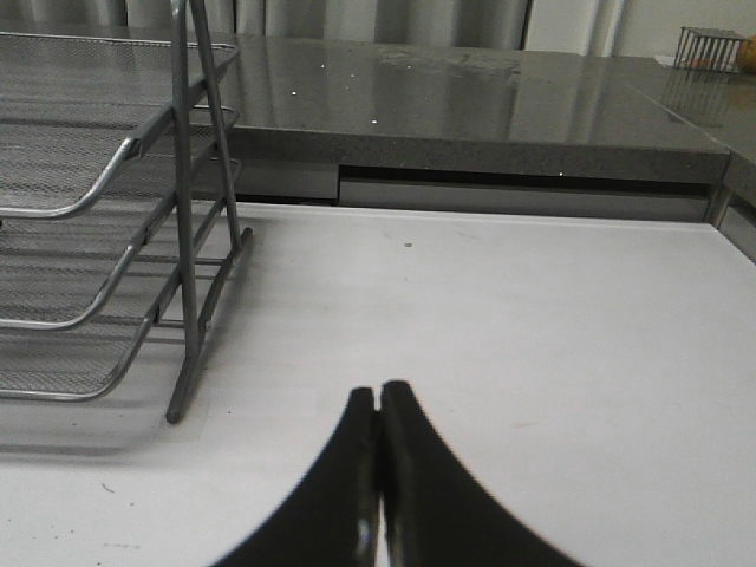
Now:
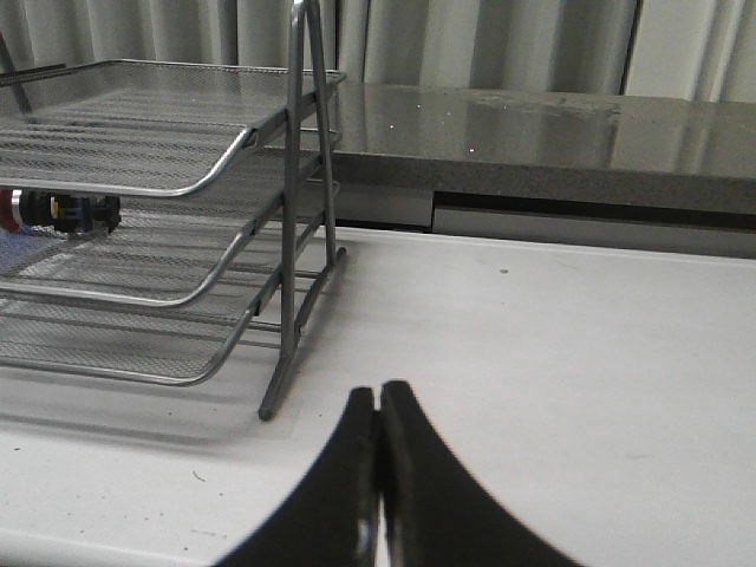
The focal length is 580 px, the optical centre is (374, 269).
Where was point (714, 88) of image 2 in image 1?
[607, 39]
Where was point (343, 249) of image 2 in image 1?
[248, 230]
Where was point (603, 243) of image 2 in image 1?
[500, 210]
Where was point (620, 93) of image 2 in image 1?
[521, 47]
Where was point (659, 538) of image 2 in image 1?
[537, 502]
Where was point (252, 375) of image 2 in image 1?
[159, 375]
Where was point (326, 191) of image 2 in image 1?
[225, 179]
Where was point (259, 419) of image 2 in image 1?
[167, 423]
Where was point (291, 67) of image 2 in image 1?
[173, 65]
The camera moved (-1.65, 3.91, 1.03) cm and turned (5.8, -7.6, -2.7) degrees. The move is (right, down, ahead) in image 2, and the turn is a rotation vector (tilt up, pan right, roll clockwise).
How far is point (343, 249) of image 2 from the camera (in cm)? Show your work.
Same point in image 1: (248, 230)
Lens distortion: small
Corrected for the turn = (248, 230) rotated by (-5.8, 7.6, 2.7) degrees = (328, 285)
Parallax in y = 285 − 249 = 36 px
Pixels from centre = 285 − 269 = 16 px
Depth = (focal length × move down − pixels from centre × move ahead) / parallax = (580 × 3.91 − 16 × 1.03) / 36 = (2267.8 − 16.48) / 36 = 2251.32 / 36 = 62.5 cm
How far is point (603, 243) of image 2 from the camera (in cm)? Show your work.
Same point in image 1: (500, 210)
Lens distortion: small
Corrected for the turn = (500, 210) rotated by (-5.8, 7.6, 2.7) degrees = (584, 276)
Parallax in y = 276 − 243 = 33 px
Pixels from centre = 276 − 269 = 7 px
Depth = (focal length × move down − pixels from centre × move ahead) / parallax = (580 × 3.91 − 7 × 1.03) / 33 = (2267.8 − 7.21) / 33 = 2260.59 / 33 = 68.5 cm
